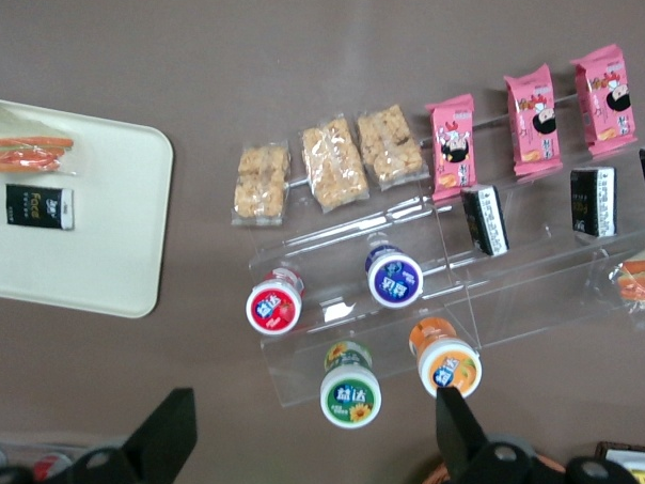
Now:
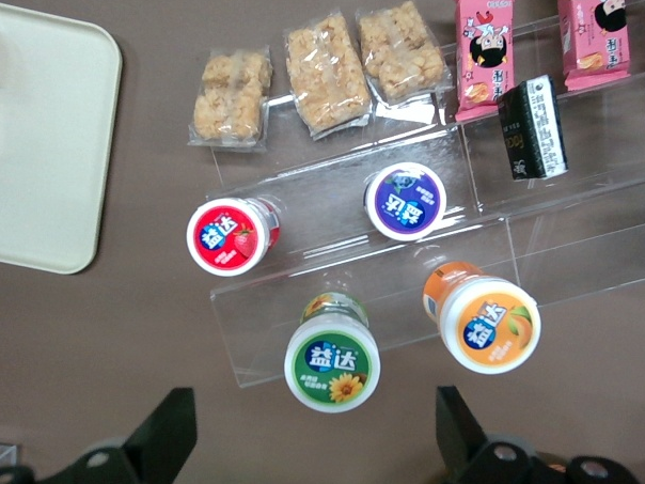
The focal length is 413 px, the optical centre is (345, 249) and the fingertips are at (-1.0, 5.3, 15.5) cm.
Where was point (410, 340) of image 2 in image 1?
[402, 370]
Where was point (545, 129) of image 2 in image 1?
[492, 223]
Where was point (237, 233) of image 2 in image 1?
[281, 306]
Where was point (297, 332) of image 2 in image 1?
[327, 378]
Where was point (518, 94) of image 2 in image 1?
[473, 198]
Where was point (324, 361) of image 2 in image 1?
[346, 396]
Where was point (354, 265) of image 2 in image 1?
[361, 321]
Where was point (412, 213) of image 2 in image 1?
[400, 289]
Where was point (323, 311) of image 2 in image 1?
[342, 360]
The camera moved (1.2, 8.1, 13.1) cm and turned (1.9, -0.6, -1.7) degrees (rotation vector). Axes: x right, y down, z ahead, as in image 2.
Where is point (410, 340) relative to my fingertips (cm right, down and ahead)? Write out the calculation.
Same point in image 1: (402, 370)
Lens distortion: small
Without the rotation = (402, 370) rotated by (-1.9, 0.6, 1.7) degrees = (403, 387)
Disparity in y = 387 − 340 = 47 px
Pixels from centre = 387 − 249 = 138 px
Depth = (focal length × move down − pixels from centre × move ahead) ÷ disparity = (413 × 8.1 − 138 × 13.1) ÷ 47 = (3345.3 − 1807.8) ÷ 47 = 1537.5 ÷ 47 = 32.7 cm
Right of the camera = (x − centre x) × depth ÷ focal length = (410 − 345) × 32.7 ÷ 413 = 5.1 cm
Down from the camera = (y − centre y) × depth ÷ focal length = (340 − 249) × 32.7 ÷ 413 = 7.2 cm
Offset = (right, down, depth) − fingertips = (5.1, 7.2, 32.7) − (-1.0, 5.3, 15.5) = (6.1, 1.9, 17.2) cm
Between the fingers? no
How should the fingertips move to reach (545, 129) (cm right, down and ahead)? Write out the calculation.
Same point in image 1: (492, 223)
Lens distortion: small
Without the rotation = (492, 223) rotated by (-1.9, 0.6, 1.7) degrees = (497, 241)
Disparity in y = 241 − 129 = 112 px
Pixels from centre = 241 − 249 = -8 px
Depth = (focal length × move down − pixels from centre × move ahead) ÷ disparity = (413 × 8.1 − (-8) × 13.1) ÷ 112 = (3345.3 − (-104.8)) ÷ 112 = 3450.1 ÷ 112 = 30.8 cm
Right of the camera ≈ 15.1 cm
Down from the camera ≈ -9.1 cm
Offset = (right, down, depth) − fingertips = (15.1, -9.1, 30.8) − (-1.0, 5.3, 15.5) = (16.1, -14.4, 15.3) cm
Between the fingers? no
